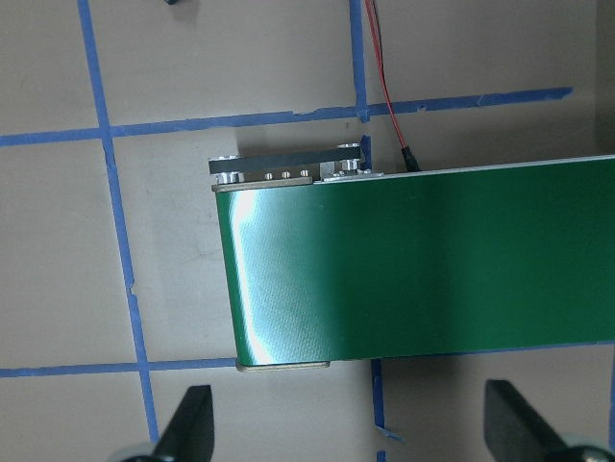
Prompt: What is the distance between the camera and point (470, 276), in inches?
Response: 14 inches

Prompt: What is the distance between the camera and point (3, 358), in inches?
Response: 18 inches

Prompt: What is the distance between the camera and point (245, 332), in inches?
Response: 15 inches

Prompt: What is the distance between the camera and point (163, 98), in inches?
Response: 16 inches

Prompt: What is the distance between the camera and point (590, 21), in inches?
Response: 15 inches

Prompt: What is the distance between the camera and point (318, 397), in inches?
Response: 18 inches

